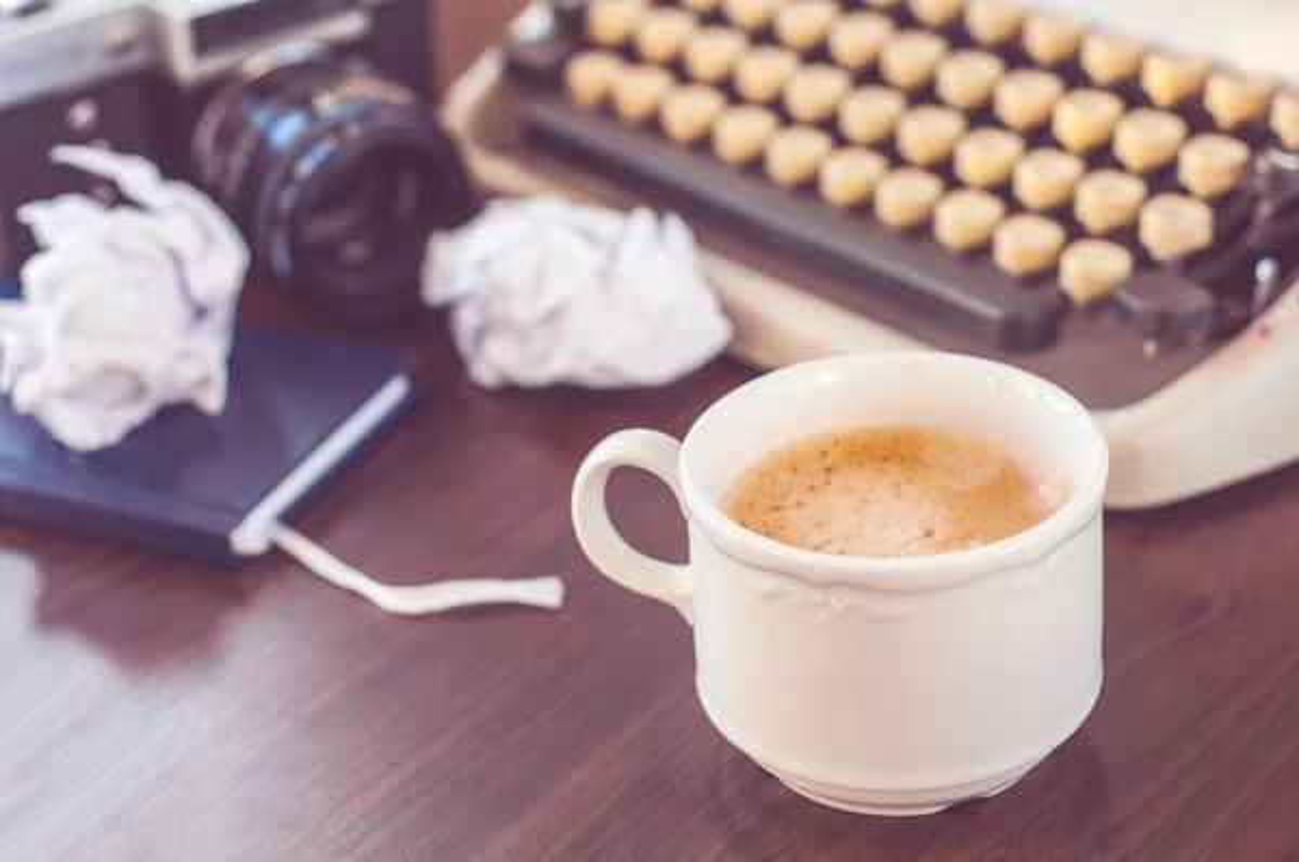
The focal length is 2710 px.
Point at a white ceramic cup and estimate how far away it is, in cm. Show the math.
Pixel: (880, 622)
Opposite edges: (585, 462), (1096, 691)
Size in pixels = sqrt((1096 - 585)^2 + (691 - 462)^2) = 560 px
Physical size ≈ 10.0 cm
Depth = focal length * physical size / size in pixels = 2710 * 10.0 / 560 = 48.4 cm
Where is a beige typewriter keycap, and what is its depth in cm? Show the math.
Pixel: (1148, 139)
Opposite edges: (1116, 154), (1185, 122)
Size in pixels = sqrt((1185 - 1116)^2 + (154 - 122)^2) = 76 px
Physical size ≈ 1.7 cm
Depth = focal length * physical size / size in pixels = 2710 * 1.7 / 76 = 60.6 cm
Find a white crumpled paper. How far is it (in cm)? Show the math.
Pixel: (574, 295)
Opposite edges: (425, 278), (728, 321)
Size in pixels = sqrt((728 - 425)^2 + (321 - 278)^2) = 306 px
Physical size ≈ 7.1 cm
Depth = focal length * physical size / size in pixels = 2710 * 7.1 / 306 = 62.9 cm
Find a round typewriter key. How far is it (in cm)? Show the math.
Pixel: (1174, 226)
Opposite edges: (1137, 232), (1211, 221)
Size in pixels = sqrt((1211 - 1137)^2 + (232 - 221)^2) = 75 px
Physical size ≈ 1.6 cm
Depth = focal length * physical size / size in pixels = 2710 * 1.6 / 75 = 57.8 cm
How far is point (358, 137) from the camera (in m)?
0.642
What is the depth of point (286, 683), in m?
0.552
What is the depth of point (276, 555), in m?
0.588
